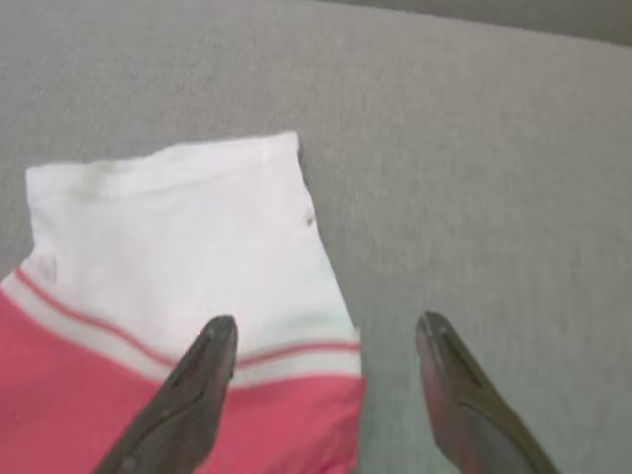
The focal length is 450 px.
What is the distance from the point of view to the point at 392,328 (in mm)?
201

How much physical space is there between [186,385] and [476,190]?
19.6 cm

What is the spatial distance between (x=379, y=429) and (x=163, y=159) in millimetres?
168

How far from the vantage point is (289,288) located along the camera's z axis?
19.7 cm

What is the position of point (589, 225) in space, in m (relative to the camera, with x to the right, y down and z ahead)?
(0.139, -0.006, 0.229)

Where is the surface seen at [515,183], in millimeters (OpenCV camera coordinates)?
(104, -27, 240)

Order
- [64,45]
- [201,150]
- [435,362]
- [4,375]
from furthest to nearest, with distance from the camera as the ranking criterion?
[64,45] → [201,150] → [4,375] → [435,362]

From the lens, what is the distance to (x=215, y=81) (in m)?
0.27

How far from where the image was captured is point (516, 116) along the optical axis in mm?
264

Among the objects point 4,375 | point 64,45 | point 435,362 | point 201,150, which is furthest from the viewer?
point 64,45

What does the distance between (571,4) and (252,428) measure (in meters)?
0.43

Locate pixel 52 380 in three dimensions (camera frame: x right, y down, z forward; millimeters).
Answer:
(-109, 59, 181)

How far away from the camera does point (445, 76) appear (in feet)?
0.92

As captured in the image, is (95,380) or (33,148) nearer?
(95,380)

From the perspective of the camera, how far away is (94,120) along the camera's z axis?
0.26m

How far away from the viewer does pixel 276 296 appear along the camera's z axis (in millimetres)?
194

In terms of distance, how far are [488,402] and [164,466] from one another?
55mm

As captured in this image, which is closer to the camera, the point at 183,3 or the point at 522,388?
the point at 522,388

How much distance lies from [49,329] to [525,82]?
0.29 metres

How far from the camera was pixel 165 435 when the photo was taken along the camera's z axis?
71 millimetres

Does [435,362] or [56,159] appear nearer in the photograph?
[435,362]

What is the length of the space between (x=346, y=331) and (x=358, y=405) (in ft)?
0.10

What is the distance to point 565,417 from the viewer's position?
185 mm
